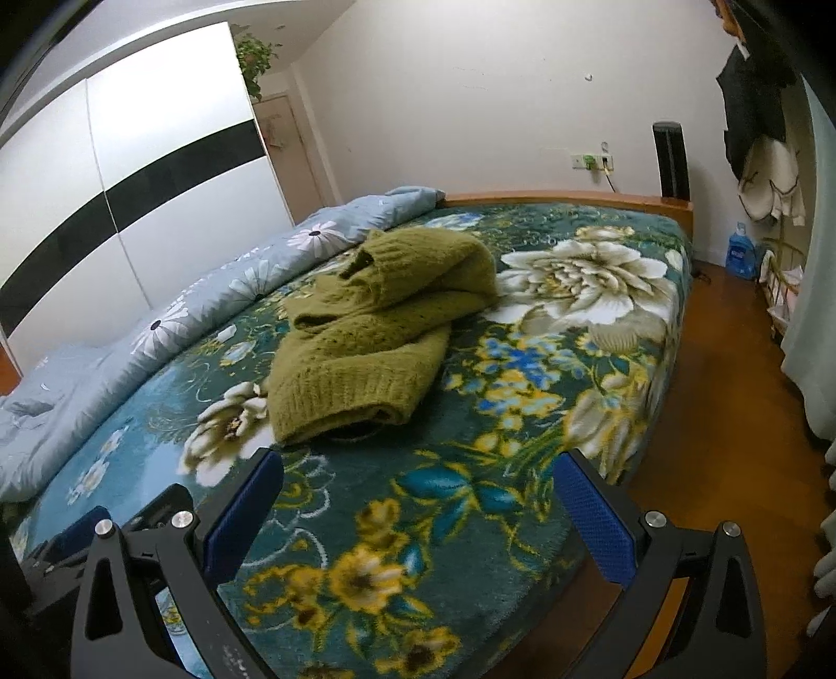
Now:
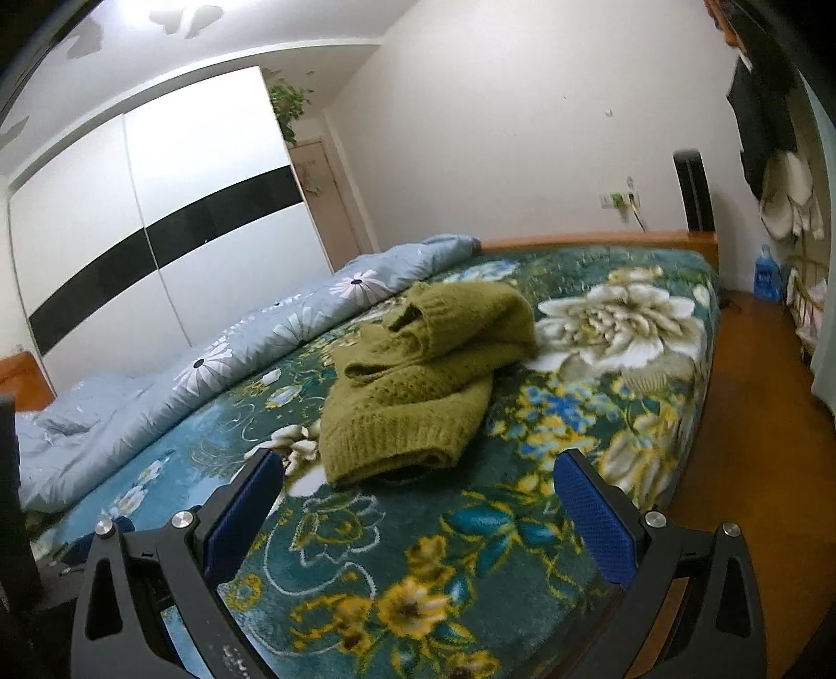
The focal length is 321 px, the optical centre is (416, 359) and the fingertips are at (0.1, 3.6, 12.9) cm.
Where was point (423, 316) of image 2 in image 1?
[375, 262]
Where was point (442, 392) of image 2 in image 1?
[395, 343]
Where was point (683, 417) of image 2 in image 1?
[653, 379]
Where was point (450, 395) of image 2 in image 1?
[402, 346]
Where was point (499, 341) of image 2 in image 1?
[457, 290]
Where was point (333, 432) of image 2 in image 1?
[280, 387]
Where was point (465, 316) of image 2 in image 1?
[420, 262]
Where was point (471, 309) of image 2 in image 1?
[426, 255]
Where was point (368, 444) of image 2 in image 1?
[314, 399]
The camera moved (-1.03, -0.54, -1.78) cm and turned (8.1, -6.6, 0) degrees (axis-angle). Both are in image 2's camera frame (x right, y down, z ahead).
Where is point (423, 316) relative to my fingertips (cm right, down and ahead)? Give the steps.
Match in image 1: (375, 262)
Lens distortion: too large to triangulate
Estimated depth ≈ 27.8 cm
Right of the camera = (x - centre x) × depth / focal length = (423 - 416) × 27.8 / 321 = 0.6 cm
Down from the camera = (y - centre y) × depth / focal length = (316 - 359) × 27.8 / 321 = -3.7 cm
Offset = (right, down, depth) - fingertips = (0.6, -3.7, 27.8) - (0.1, 3.6, 12.9) = (0.5, -7.3, 14.9) cm
Between the fingers? no
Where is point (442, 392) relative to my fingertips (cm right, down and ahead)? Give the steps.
Match in image 1: (395, 343)
Lens distortion: too large to triangulate
Estimated depth ≈ 27.7 cm
Right of the camera = (x - centre x) × depth / focal length = (442 - 416) × 27.7 / 321 = 2.2 cm
Down from the camera = (y - centre y) × depth / focal length = (392 - 359) × 27.7 / 321 = 2.8 cm
Offset = (right, down, depth) - fingertips = (2.2, 2.8, 27.7) - (0.1, 3.6, 12.9) = (2.1, -0.8, 14.8) cm
Between the fingers? no
